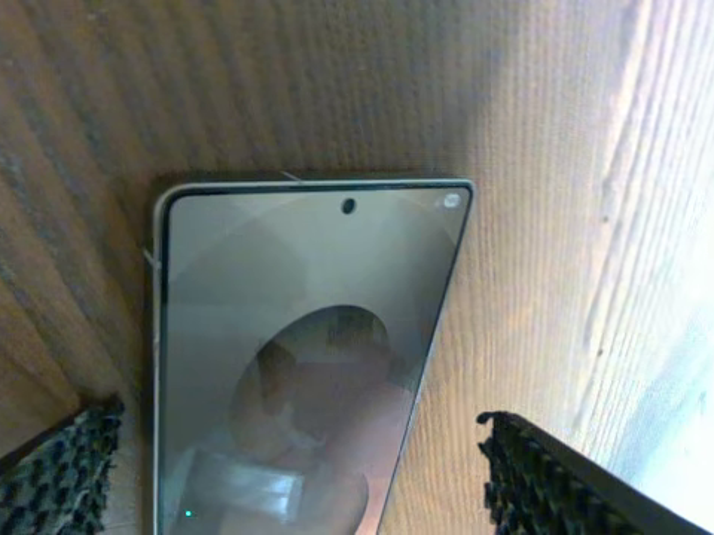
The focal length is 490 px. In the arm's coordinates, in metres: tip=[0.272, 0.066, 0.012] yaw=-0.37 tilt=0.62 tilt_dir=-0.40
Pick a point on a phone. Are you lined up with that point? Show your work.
Phone: at (302, 265)
Where the gripper would land if it went straight down: (242, 372)
Gap right in the image ≈ 0.016 m
Gap up in the image ≈ 0.025 m
Image right, in the arm's axes = (cos(yaw), sin(yaw)) = (cos(-0.37), sin(-0.37)) = (0.932, -0.362)
Image up, in the arm's axes = (-sin(yaw), cos(yaw)) = (0.362, 0.932)
Move = gap right · image right + gap up · image up = 0.016 · (0.932, -0.362) + 0.025 · (0.362, 0.932) = (0.024, 0.018) m
Goal = tip + move = (0.272, 0.066) + (0.024, 0.018) = (0.296, 0.084) m
Length of the move = √(0.024² + 0.018²) = 0.030 m
Lined up (within 0.02 m)? 0.030 ≥ 0.02, so no
